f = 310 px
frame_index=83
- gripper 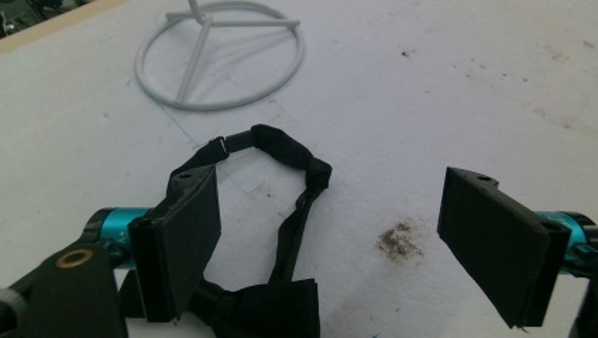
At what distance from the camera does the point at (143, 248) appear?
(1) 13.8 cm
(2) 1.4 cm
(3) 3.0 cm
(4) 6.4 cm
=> 4
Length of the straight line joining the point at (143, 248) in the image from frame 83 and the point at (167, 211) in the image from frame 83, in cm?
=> 0.9 cm
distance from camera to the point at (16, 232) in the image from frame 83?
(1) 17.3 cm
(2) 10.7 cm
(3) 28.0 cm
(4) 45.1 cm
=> 1
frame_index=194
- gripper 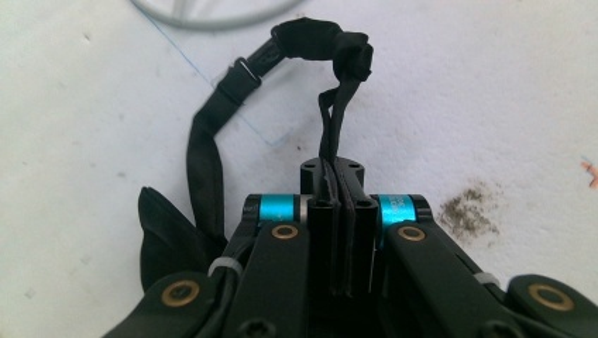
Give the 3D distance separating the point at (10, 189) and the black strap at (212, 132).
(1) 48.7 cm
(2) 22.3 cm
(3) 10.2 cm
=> 3
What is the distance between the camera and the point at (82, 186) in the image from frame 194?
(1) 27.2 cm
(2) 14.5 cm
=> 2
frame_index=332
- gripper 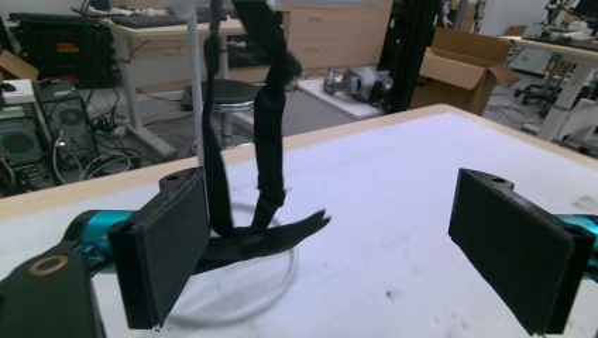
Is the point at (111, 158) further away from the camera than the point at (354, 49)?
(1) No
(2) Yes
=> 1
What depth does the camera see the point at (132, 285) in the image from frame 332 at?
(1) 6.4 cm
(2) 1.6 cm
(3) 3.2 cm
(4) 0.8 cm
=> 1
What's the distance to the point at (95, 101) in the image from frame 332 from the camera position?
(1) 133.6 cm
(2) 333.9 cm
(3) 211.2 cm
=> 3
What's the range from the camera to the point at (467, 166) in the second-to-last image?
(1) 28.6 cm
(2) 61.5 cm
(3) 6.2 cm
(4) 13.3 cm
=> 4
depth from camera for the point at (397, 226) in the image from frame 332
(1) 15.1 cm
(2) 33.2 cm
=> 2
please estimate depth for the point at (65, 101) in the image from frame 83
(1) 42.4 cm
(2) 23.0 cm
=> 2
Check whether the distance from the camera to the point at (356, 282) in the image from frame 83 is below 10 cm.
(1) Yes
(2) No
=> 2
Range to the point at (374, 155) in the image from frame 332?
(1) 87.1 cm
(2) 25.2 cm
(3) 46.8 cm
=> 3
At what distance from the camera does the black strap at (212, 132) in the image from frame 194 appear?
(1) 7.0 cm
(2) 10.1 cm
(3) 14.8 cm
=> 3
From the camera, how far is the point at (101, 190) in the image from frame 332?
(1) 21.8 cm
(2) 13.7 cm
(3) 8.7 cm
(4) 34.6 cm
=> 4
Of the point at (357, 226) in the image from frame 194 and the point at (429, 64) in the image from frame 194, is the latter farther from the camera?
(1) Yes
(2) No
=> 1
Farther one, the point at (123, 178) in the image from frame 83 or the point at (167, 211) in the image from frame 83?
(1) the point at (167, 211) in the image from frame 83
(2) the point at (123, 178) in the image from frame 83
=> 2
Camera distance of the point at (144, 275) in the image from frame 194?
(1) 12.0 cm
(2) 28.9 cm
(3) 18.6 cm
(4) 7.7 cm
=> 1
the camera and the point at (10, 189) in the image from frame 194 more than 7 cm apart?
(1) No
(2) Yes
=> 2
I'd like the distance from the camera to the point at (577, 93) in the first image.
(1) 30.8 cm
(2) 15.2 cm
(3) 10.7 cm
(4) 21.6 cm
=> 4
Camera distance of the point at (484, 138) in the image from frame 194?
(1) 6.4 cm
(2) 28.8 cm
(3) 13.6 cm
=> 3
